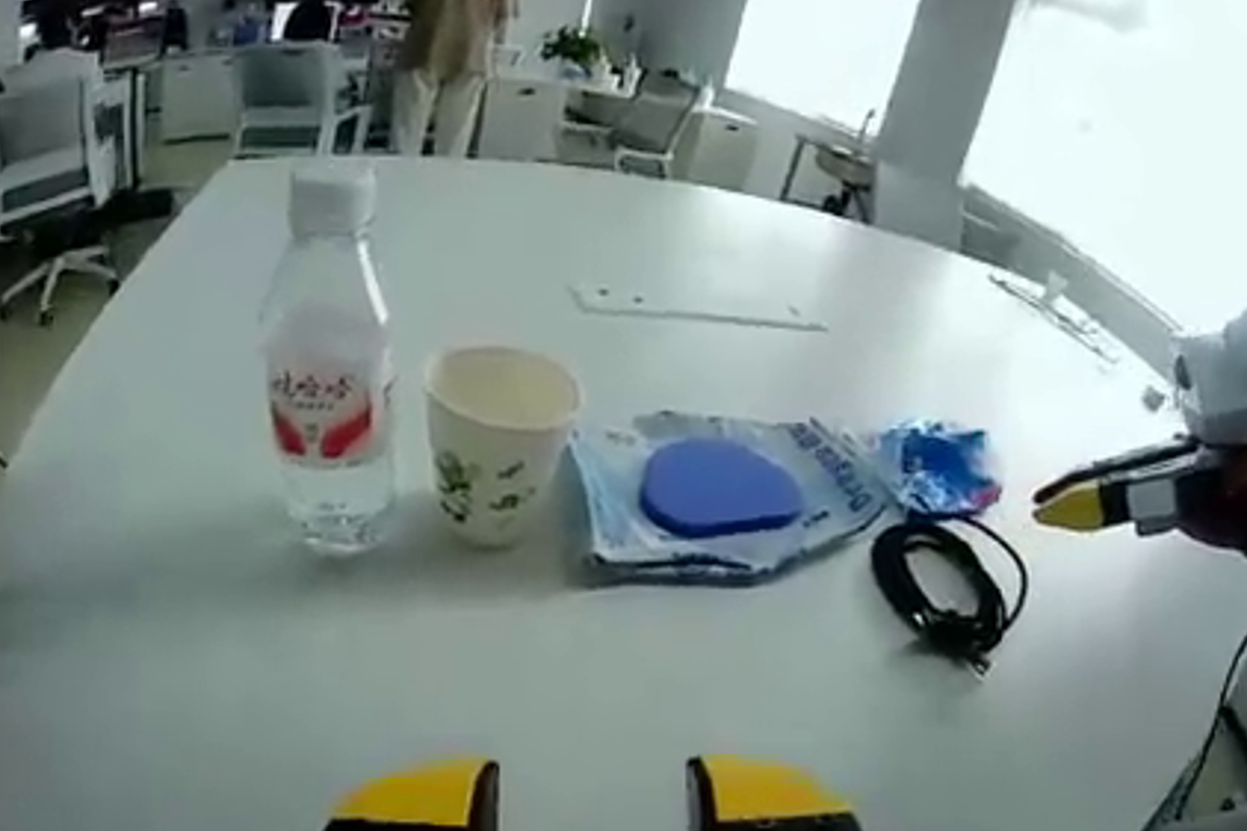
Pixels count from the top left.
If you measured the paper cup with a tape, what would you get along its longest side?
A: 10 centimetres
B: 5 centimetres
A
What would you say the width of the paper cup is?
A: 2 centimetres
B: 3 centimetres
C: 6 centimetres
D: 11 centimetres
C
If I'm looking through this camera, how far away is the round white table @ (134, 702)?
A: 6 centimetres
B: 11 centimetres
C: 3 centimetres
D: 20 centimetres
D
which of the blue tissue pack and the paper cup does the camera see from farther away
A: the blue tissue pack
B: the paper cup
A
